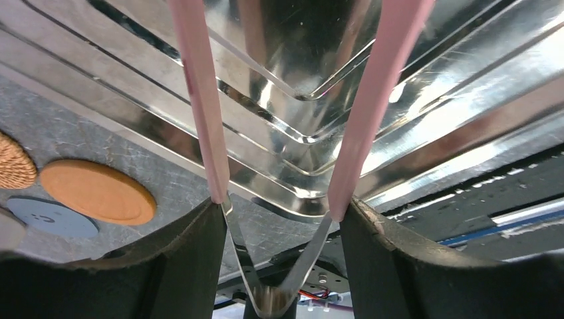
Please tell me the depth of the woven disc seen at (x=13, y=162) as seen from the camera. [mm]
213 mm
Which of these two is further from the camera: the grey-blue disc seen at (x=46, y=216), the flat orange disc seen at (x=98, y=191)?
The grey-blue disc
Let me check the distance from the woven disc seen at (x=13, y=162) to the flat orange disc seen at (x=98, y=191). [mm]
59 mm
